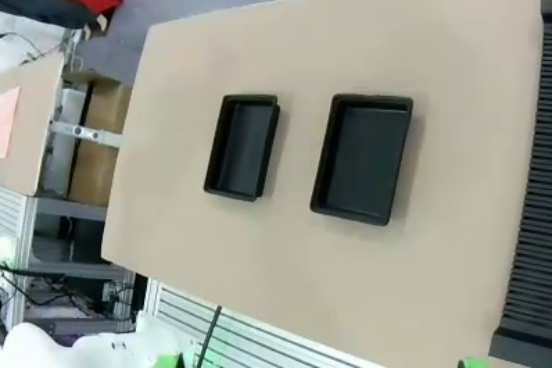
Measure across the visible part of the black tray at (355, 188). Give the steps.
Real size ≈ 12.6 cm
Edge pixels: (322, 147), (399, 163)
Size in pixels = √((399 - 322)² + (163 - 147)²) = 79 px
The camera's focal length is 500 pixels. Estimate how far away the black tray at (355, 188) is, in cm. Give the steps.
Depth = focal length · real size / size in pixels = 500 · 12.6 / 79 = 79.7 cm
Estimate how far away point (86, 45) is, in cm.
313.1
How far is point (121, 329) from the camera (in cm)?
229.3
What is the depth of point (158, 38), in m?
1.118
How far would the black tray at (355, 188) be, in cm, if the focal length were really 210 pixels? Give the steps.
Depth = focal length · real size / size in pixels = 210 · 12.6 / 79 = 33.5 cm
